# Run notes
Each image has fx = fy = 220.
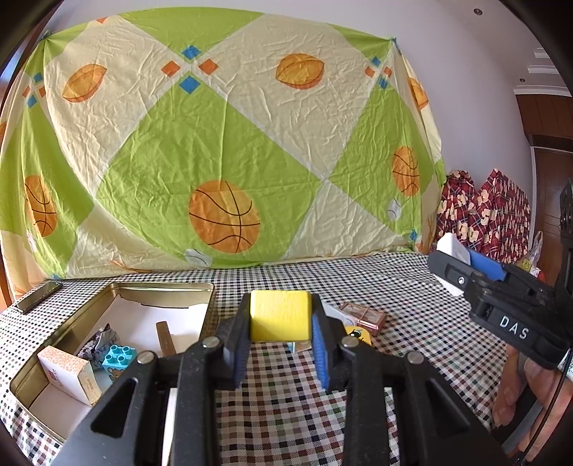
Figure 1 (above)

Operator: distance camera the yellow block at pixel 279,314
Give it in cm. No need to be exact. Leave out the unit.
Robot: 10
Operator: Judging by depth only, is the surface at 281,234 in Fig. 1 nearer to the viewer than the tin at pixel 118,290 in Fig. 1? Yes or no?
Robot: no
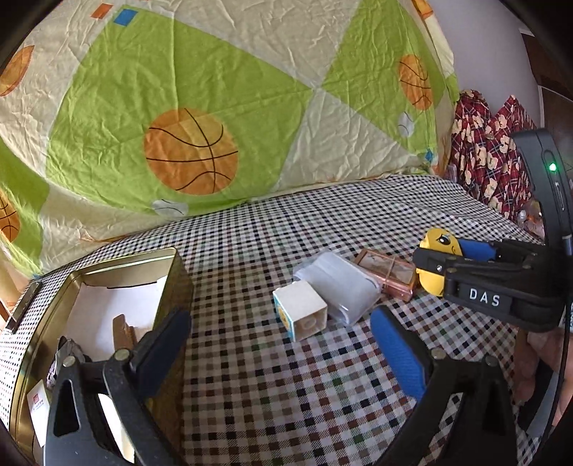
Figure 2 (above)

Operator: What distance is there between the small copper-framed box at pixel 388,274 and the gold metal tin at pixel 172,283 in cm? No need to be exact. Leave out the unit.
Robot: 21
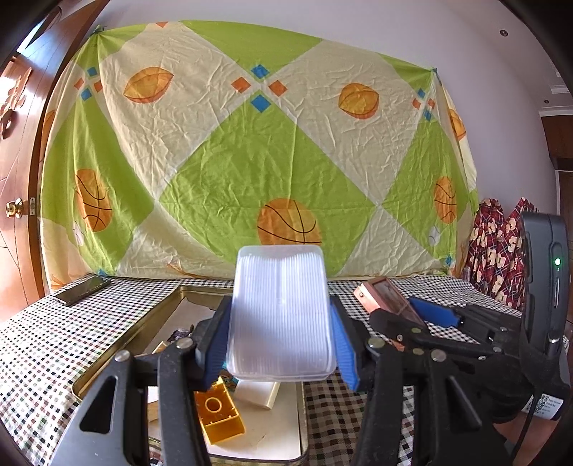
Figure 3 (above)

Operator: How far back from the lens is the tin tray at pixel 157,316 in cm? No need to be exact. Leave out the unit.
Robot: 27
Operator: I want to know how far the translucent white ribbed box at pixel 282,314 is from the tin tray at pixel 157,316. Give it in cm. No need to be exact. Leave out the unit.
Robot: 25
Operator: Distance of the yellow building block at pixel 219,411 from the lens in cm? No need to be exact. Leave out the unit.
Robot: 13
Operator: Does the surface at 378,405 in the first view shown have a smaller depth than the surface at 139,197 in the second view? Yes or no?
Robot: yes
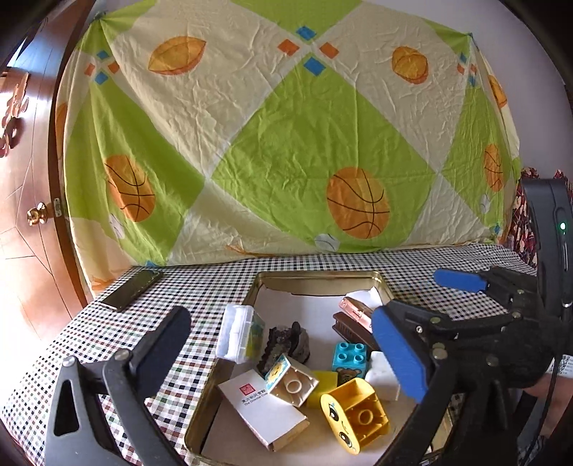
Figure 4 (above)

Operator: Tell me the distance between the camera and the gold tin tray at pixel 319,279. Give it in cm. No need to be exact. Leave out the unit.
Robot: 34
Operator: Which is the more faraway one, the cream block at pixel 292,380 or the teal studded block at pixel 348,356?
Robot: teal studded block
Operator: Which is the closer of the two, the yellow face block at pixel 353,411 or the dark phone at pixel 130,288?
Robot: yellow face block
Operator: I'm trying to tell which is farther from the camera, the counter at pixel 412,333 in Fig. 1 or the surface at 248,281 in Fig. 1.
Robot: surface at 248,281 in Fig. 1
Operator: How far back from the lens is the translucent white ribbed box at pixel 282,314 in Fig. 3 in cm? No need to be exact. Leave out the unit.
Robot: 11
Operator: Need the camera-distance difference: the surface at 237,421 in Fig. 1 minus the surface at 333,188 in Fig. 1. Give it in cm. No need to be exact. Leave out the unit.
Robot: -37
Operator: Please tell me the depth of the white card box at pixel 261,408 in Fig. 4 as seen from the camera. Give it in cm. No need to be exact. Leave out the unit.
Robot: 14
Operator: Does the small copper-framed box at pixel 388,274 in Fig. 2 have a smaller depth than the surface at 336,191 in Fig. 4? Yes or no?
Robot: yes
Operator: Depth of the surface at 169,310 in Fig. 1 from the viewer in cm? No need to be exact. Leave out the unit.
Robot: 31
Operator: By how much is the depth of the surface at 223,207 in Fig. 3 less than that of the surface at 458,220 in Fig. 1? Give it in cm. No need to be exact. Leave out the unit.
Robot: 16
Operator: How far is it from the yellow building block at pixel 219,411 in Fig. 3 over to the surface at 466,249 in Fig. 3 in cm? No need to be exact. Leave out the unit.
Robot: 98
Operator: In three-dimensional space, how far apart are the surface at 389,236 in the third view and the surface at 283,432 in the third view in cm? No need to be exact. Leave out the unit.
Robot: 54
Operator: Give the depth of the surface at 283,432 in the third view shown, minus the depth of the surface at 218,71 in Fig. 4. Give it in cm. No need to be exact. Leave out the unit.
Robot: -19
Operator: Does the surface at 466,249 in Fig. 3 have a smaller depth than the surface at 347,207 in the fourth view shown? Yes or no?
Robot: no
